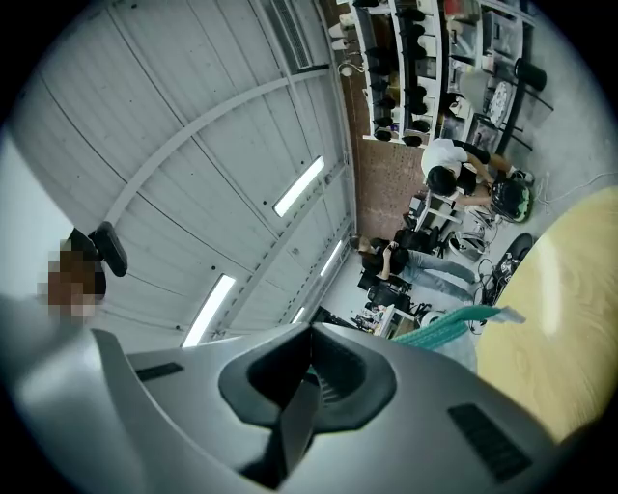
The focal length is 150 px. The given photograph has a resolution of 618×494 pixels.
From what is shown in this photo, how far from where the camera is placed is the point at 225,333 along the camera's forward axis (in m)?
2.113

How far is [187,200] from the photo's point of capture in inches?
46.82

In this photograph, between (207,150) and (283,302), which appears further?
(283,302)

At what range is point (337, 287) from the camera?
16.019ft

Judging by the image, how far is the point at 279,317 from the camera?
147.31 inches

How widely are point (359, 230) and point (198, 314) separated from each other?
5.001 metres

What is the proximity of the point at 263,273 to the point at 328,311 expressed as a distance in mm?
3174

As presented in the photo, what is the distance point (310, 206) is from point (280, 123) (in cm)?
150.8

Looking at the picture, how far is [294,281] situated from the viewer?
3.634m

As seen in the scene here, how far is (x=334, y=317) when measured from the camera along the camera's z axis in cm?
466.4

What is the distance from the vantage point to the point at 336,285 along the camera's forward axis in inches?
193.13

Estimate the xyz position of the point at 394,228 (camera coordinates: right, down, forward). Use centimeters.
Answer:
(241.7, -66.6, 389.9)

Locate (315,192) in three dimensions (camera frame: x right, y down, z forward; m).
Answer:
(0.079, -1.203, 2.875)

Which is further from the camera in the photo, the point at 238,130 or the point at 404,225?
the point at 404,225

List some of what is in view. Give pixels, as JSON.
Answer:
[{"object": "teal zipper band", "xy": [454, 328]}]

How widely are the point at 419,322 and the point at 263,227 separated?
255.5 cm

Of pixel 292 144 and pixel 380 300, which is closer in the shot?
pixel 292 144

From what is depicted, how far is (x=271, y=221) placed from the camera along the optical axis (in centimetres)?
229.9
